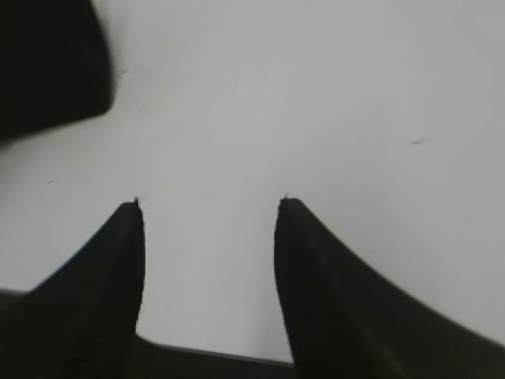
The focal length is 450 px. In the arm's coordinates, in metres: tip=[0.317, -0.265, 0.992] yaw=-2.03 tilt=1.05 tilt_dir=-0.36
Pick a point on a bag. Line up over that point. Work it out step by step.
Bag: at (21, 41)
Where the gripper would land: (261, 369)
Error right in the image ≈ -0.176 m
Error up in the image ≈ 0.239 m
Image right, in the arm's axes = (cos(yaw), sin(yaw)) = (cos(-2.03), sin(-2.03)) = (-0.443, -0.896)
Image up, in the arm's axes = (-sin(yaw), cos(yaw)) = (0.896, -0.443)
Move = error right × image right + error up × image up = -0.176 × (-0.443, -0.896) + 0.239 × (0.896, -0.443) = (0.292, 0.052) m
New position = tip + move = (0.317, -0.265) + (0.292, 0.052) = (0.609, -0.213) m
Length of the move = √(0.292² + 0.052²) = 0.297 m
Lined up already (within 0.02 m)? 0.297 ≥ 0.02, so no
